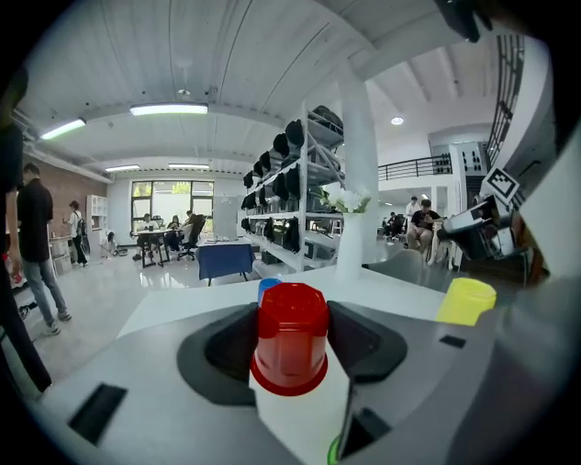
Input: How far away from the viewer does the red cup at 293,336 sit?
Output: 7.3 centimeters
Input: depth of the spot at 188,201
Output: 414.1 centimeters
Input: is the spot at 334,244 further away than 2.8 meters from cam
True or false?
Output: False
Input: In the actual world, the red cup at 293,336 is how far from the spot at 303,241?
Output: 99.2 centimeters
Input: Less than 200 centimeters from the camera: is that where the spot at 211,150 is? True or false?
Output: False
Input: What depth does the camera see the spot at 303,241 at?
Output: 106.0 centimeters
